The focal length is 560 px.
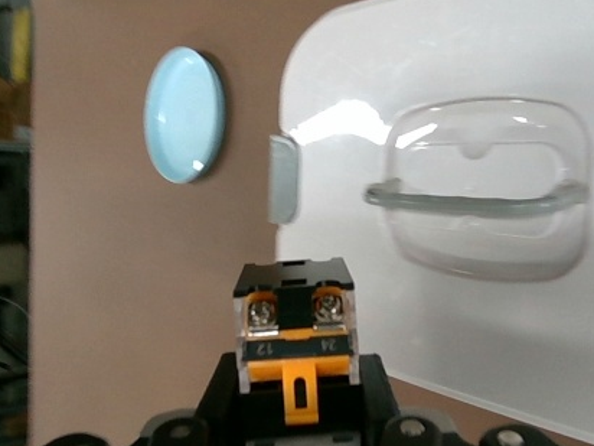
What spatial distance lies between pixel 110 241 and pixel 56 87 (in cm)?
39.8

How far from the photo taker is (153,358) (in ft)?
2.920

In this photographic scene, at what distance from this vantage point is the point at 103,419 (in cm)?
103.9

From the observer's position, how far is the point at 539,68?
0.874ft

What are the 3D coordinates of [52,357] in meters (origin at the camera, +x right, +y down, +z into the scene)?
(-0.504, 0.275, 1.216)

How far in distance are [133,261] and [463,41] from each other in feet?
2.446

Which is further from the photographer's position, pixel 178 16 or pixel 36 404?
pixel 36 404

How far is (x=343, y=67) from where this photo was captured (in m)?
0.362

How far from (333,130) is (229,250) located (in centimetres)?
38.5

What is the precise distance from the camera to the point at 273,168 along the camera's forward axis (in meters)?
0.415

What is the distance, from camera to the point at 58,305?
118.3cm

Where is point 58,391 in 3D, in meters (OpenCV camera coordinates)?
(-0.483, 0.341, 1.198)

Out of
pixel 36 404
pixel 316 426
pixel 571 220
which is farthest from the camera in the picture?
pixel 36 404

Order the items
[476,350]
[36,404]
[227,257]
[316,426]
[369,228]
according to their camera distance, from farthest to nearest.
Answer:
[36,404] → [227,257] → [369,228] → [476,350] → [316,426]

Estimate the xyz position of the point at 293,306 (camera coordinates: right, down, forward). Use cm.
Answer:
(-0.1, 1.9, 13.3)

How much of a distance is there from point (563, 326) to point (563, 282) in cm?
2.2

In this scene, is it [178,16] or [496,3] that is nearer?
[496,3]

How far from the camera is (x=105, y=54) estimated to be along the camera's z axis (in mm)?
996

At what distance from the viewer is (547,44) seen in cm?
26.3

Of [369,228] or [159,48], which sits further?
[159,48]

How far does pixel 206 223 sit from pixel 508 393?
1.762ft

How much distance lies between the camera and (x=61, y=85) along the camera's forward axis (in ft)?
3.795
